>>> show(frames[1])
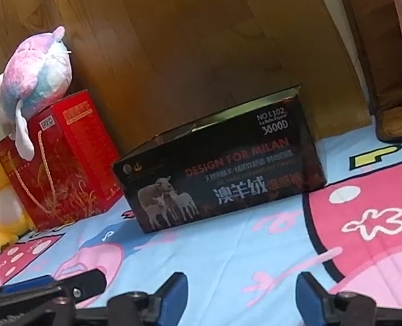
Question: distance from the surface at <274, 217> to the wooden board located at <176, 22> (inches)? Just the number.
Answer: 12.5

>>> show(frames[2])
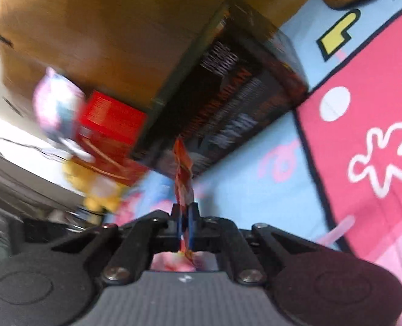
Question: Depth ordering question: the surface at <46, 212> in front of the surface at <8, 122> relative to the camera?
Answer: no

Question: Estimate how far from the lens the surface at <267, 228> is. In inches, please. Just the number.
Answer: 3.4

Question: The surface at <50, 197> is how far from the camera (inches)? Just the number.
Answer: 34.7

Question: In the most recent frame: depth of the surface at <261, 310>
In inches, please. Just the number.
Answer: 1.8

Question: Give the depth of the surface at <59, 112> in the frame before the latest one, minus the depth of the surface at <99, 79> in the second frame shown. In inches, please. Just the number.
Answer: 4.1

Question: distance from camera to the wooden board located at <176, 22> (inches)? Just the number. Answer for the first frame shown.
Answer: 17.0

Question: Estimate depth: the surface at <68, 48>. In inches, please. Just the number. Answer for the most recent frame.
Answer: 12.6

